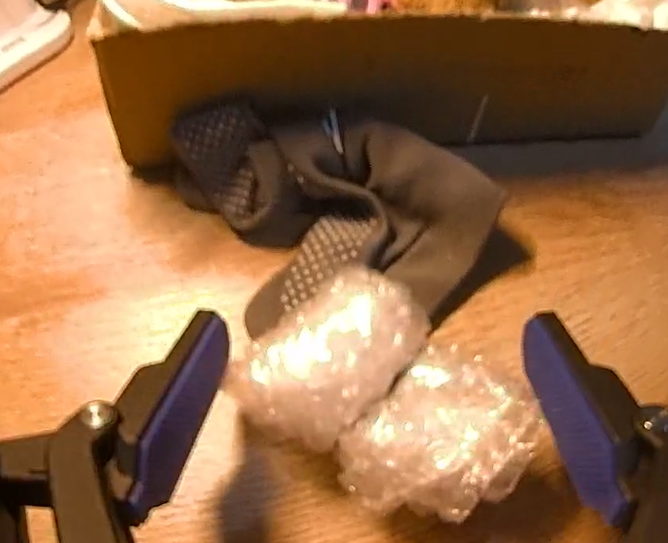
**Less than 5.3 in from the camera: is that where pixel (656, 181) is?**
No

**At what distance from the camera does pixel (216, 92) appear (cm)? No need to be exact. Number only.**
16

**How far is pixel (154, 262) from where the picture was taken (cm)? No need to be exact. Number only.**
16

